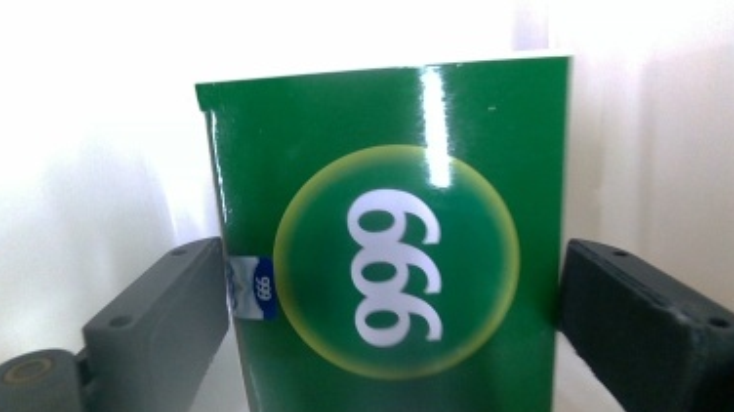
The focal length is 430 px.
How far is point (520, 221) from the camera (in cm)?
7.8
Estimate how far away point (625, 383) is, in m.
0.075
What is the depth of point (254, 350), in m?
0.086
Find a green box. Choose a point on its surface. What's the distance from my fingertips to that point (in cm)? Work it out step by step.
Where the fingertips would meet: pixel (388, 258), depth ≈ 11.2 cm
Green box: pixel (387, 168), depth ≈ 7.6 cm
Ahead = object depth - fingertip depth = 7.6 - 11.2 = -3.6 cm
Right of the fingertips ≈ -0.3 cm
Down from the fingertips ≈ -1.8 cm
Distance = √(ahead² + right² + down²) = √((-3.6)² + (-0.3)² + (-1.8)²) = 4.0 cm
